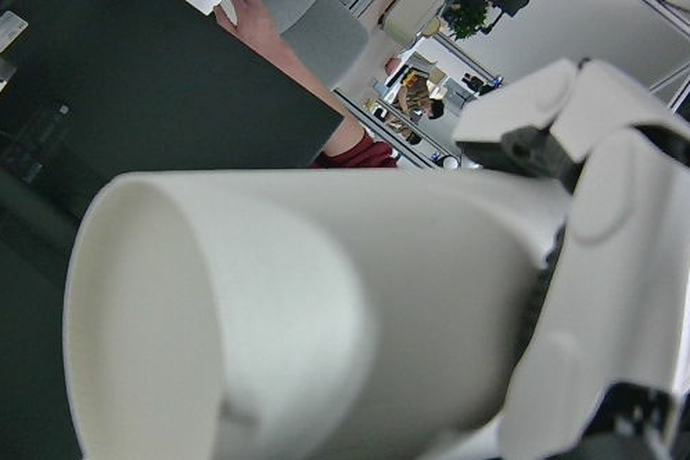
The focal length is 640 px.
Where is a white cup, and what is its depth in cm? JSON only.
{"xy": [280, 333], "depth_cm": 8.8}
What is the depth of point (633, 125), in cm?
9.7
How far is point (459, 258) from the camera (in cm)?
10.7
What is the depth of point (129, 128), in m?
0.69
